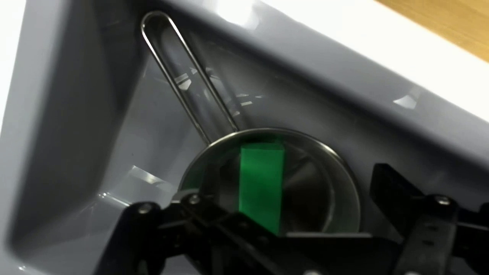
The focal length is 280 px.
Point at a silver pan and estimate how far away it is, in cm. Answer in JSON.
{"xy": [345, 191], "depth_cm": 18.2}
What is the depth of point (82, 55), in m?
0.131
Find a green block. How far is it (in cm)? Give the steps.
Location: (261, 179)
Endpoints: (238, 185), (282, 188)
Size in pixels = sqrt((282 - 238)^2 + (188 - 185)^2) = 44 px
True size ≈ 2.8 cm
Distance = focal length * true size / size in pixels = 280 * 2.8 / 44 = 17.8 cm
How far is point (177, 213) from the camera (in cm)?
11.3
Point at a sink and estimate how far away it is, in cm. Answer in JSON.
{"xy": [76, 126], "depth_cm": 15.5}
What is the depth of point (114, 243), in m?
0.090
